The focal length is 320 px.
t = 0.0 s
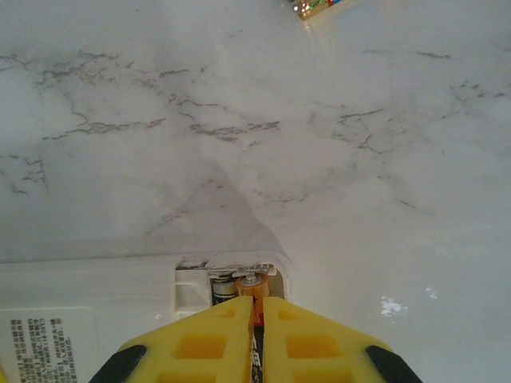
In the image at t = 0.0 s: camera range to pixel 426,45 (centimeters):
8.8
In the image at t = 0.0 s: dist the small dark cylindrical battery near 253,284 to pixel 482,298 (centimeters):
6.8
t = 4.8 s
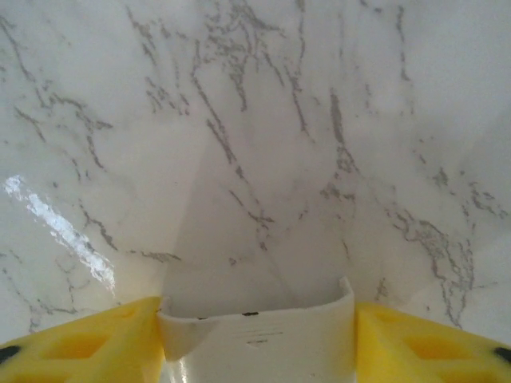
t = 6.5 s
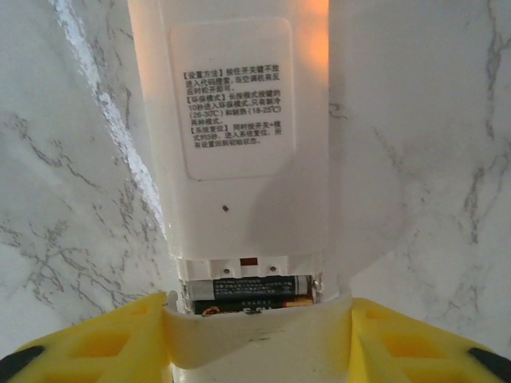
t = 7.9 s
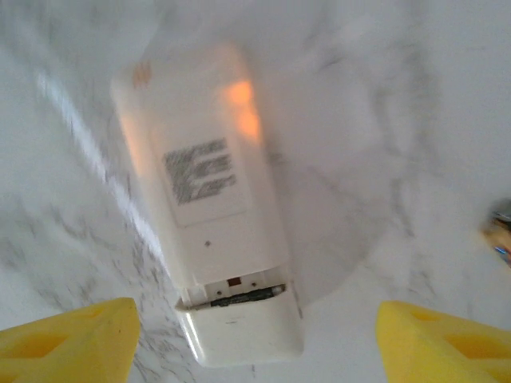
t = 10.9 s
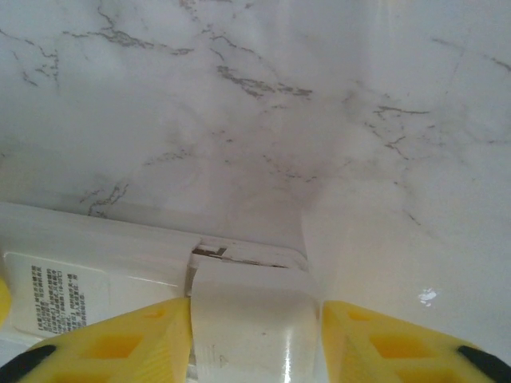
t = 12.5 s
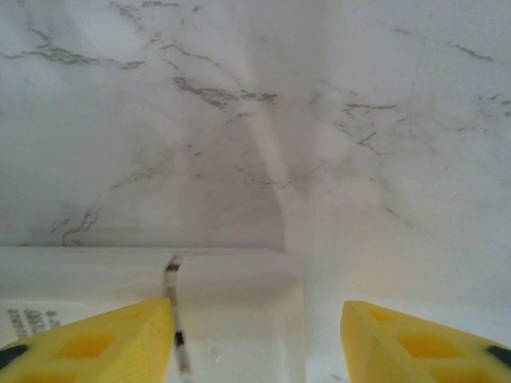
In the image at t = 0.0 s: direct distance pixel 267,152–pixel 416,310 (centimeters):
6.7
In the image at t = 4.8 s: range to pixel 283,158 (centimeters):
8.2
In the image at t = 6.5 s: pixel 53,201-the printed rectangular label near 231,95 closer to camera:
printed rectangular label near 231,95
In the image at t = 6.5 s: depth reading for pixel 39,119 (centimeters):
10.4
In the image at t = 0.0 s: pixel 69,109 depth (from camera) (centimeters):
10.3
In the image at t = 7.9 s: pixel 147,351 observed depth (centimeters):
15.7
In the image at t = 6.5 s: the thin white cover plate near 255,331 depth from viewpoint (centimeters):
7.8
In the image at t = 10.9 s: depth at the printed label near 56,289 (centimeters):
10.6
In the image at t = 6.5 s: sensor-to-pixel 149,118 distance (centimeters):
9.0
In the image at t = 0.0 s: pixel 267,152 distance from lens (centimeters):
9.6
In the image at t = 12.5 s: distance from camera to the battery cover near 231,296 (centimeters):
9.0
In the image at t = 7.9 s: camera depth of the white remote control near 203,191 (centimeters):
12.6
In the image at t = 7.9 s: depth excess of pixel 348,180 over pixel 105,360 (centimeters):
7.0
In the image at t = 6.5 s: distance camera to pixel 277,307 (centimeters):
11.0
